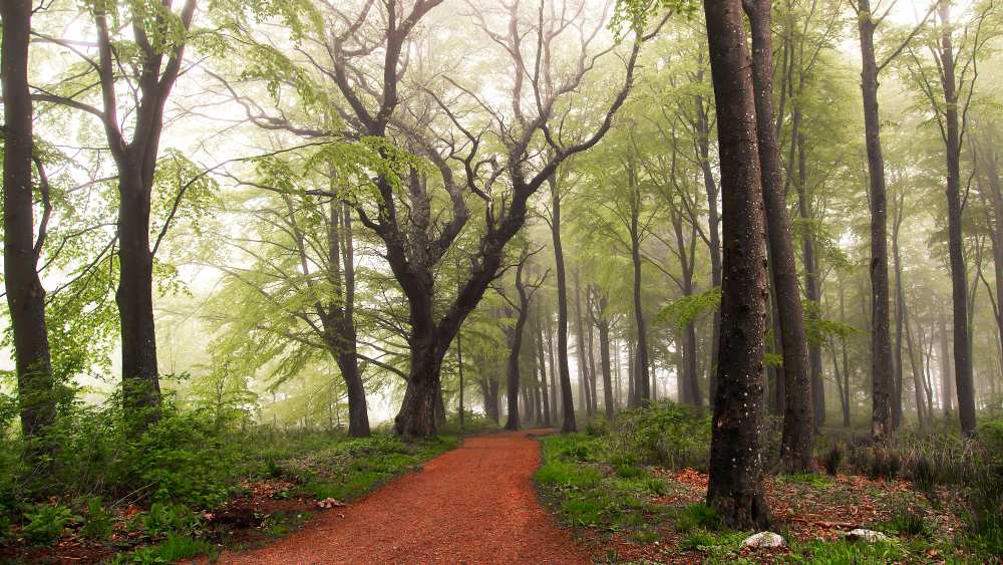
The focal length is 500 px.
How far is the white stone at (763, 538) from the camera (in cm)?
441.0
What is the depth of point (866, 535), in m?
4.424
